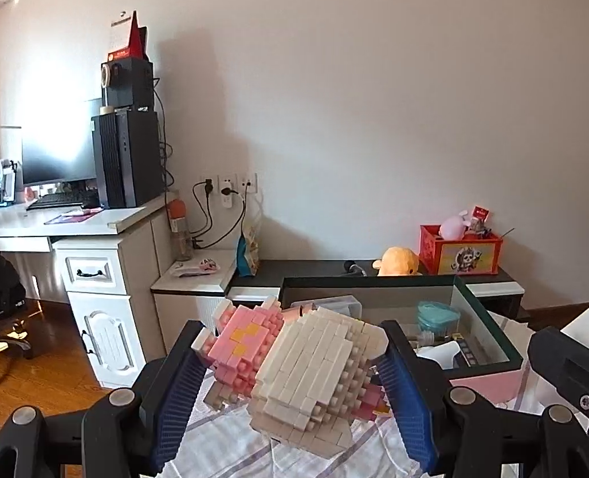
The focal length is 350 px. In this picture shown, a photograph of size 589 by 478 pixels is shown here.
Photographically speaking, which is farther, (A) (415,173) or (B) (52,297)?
(B) (52,297)

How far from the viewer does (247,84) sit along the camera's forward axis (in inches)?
54.69

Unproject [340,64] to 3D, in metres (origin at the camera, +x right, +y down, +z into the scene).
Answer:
(0.194, -0.734, 1.350)

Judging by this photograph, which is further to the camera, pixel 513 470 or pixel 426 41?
pixel 426 41

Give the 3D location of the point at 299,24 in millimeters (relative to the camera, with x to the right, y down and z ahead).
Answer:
(24, -911, 1307)

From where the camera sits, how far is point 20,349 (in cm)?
139.0

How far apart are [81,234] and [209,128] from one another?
2.337ft

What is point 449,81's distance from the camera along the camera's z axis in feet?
4.39

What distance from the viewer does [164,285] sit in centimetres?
127.3

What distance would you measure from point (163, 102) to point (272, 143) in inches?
21.12

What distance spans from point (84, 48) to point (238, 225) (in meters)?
1.22

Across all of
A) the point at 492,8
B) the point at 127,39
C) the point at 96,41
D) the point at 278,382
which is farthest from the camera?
the point at 96,41

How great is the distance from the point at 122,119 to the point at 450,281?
3.828ft

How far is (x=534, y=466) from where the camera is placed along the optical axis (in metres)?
0.06

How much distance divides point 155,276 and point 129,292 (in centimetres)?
19.7

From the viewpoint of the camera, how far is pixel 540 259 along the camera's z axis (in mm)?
1541

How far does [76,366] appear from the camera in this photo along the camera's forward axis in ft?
4.51

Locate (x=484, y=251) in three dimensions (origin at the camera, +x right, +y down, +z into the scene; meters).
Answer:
(0.796, 0.051, 1.329)

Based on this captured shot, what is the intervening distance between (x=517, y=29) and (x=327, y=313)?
6.124 ft

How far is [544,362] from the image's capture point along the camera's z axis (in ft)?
0.32

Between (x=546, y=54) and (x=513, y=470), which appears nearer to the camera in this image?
(x=513, y=470)

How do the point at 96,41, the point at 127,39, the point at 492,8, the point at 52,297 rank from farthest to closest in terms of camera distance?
the point at 52,297, the point at 96,41, the point at 492,8, the point at 127,39

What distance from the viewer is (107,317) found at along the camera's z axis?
1134 millimetres
